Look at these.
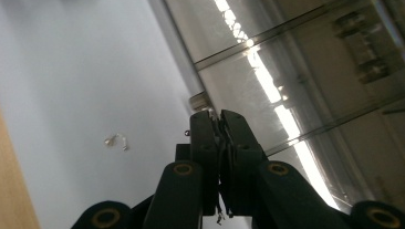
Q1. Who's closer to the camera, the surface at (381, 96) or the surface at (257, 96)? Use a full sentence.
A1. The nearer to the camera, of the surface at (381, 96) and the surface at (257, 96), is the surface at (381, 96).

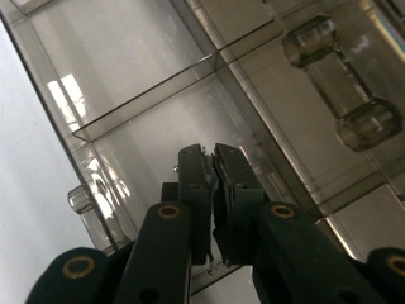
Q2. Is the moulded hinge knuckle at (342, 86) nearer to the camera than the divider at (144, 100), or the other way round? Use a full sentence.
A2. Of the divider at (144, 100) and the moulded hinge knuckle at (342, 86), the camera is closer to the moulded hinge knuckle.

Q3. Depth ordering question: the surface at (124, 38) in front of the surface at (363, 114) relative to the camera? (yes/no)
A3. no

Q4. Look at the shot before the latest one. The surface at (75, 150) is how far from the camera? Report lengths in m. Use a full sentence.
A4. The distance between the lens and the surface at (75, 150) is 0.168 m.

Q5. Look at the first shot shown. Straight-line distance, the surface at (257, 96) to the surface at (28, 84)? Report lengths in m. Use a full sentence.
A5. In the real scene, the surface at (257, 96) and the surface at (28, 84) are separated by 0.168 m, point to point.

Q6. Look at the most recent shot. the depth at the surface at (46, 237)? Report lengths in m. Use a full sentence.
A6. The distance between the camera and the surface at (46, 237) comes out to 0.112 m.

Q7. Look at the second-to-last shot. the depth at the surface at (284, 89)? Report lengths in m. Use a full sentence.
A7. Along the camera's viewing axis, the surface at (284, 89) is 0.170 m out.

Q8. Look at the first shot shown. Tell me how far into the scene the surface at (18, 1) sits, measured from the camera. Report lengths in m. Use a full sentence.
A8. Seen from the camera, the surface at (18, 1) lies at a depth of 0.180 m.

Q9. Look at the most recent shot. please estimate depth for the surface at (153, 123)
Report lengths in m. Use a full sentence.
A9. The picture puts the surface at (153, 123) at a depth of 0.121 m.

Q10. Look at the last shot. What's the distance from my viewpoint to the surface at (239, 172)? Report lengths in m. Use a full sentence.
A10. The camera sees the surface at (239, 172) at a depth of 0.079 m.

